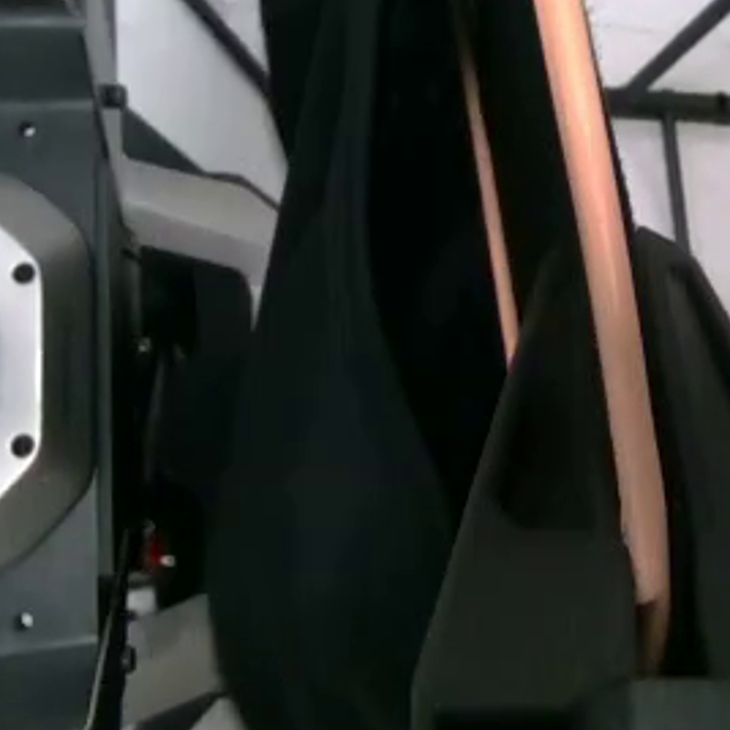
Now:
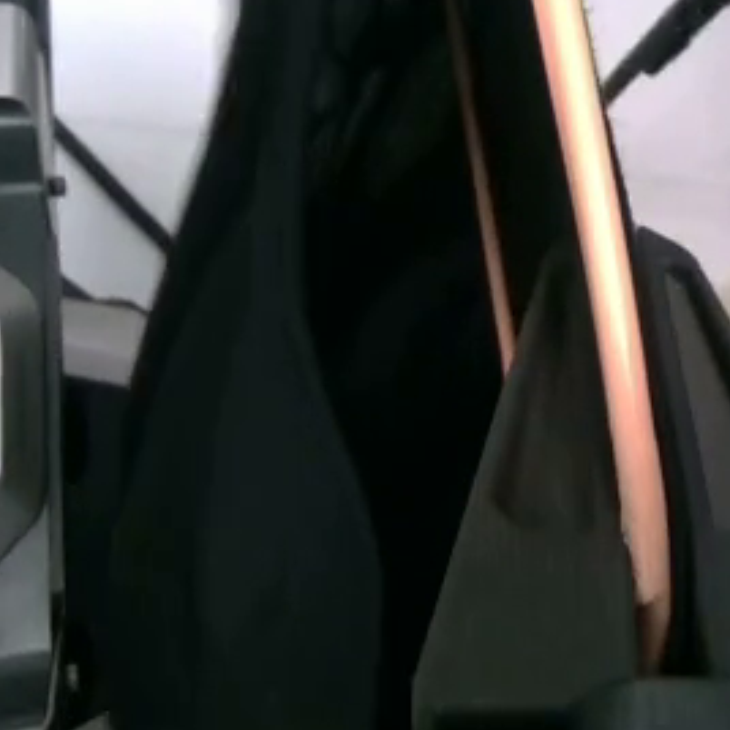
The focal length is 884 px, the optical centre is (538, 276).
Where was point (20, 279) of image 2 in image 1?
[67, 214]
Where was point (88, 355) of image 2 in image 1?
[200, 235]
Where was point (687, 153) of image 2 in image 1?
out of view
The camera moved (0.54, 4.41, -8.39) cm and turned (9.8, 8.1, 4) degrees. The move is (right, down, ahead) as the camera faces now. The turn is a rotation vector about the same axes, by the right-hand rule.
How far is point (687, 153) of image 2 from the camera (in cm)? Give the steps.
Match in image 1: out of view, so can't triangulate
Depth: about 160.4 cm
